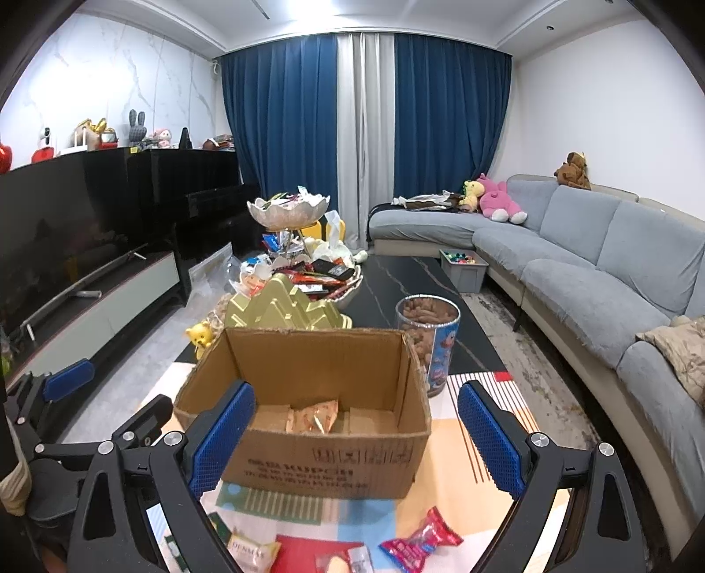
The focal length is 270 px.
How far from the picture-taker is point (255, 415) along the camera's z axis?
364 mm

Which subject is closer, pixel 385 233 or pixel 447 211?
pixel 385 233

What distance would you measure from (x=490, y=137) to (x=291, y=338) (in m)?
2.894

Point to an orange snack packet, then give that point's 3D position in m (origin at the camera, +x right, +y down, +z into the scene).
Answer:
(315, 417), at (-0.053, 0.147, 0.327)

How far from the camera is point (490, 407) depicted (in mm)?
89

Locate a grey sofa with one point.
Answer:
(595,265)

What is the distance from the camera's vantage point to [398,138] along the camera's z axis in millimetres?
2246

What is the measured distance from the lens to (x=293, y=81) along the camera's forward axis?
192.4 centimetres

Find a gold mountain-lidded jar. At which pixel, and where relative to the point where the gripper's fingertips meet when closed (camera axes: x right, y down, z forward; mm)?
[282, 309], offset (-101, -29, 229)

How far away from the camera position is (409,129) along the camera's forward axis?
7.188 ft

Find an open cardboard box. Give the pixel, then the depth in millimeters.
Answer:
(309, 463), 210 millimeters

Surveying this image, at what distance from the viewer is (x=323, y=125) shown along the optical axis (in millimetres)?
2150

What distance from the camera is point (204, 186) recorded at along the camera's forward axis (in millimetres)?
1921

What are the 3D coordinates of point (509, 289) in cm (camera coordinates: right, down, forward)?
(84.4, -7.8, 133.4)

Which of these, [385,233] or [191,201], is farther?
[385,233]

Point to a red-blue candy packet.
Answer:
(419, 540)

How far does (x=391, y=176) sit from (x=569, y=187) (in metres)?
1.640

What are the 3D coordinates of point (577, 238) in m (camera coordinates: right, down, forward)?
(1.408, -0.415, 1.269)

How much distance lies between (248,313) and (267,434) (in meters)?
0.216

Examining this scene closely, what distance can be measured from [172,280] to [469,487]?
1808mm

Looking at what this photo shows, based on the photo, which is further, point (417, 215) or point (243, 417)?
point (417, 215)

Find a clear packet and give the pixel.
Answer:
(348, 560)

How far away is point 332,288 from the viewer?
1.759 feet
